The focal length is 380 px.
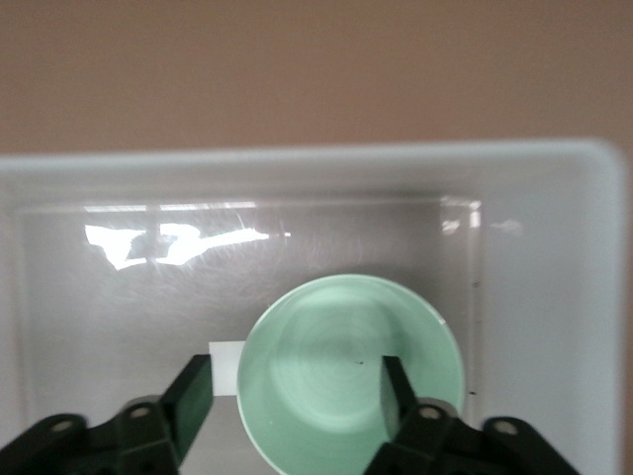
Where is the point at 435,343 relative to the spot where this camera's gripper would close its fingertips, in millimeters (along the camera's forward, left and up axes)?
(53, -76, 4)

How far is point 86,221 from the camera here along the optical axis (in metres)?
0.238

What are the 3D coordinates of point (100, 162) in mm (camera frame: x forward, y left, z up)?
(142, 82, 29)

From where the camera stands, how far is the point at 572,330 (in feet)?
0.565

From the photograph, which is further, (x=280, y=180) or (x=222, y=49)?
(x=222, y=49)

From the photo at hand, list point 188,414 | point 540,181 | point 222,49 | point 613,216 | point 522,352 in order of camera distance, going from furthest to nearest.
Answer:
point 222,49, point 522,352, point 540,181, point 613,216, point 188,414

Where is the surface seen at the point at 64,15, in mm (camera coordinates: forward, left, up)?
(230, 154, 137)

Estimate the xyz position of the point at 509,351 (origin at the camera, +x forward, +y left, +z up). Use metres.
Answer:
(0.223, -0.111, -0.064)

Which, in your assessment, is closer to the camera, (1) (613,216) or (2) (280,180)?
(1) (613,216)

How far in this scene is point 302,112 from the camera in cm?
23.7

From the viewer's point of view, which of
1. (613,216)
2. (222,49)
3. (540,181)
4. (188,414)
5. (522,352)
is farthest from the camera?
(222,49)

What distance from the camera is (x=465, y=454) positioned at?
0.102m

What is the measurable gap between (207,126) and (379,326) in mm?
166

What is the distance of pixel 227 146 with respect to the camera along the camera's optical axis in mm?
238

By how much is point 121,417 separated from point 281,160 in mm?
97

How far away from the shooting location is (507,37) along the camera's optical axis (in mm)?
238

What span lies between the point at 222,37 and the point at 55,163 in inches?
5.46

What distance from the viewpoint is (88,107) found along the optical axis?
234mm

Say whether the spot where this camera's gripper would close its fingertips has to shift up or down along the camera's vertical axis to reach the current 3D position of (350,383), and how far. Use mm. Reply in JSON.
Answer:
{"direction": "down", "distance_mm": 30}

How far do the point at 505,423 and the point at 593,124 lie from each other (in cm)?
22.5

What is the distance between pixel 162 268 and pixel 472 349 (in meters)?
0.206

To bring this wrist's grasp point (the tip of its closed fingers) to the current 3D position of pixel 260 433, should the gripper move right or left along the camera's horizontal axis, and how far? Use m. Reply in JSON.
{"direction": "left", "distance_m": 0.023}

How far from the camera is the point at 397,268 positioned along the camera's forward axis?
0.245 meters

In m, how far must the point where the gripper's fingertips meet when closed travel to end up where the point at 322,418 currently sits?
0.103

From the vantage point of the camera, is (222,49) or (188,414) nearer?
(188,414)

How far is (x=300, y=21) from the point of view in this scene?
0.234 metres

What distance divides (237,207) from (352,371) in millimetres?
129
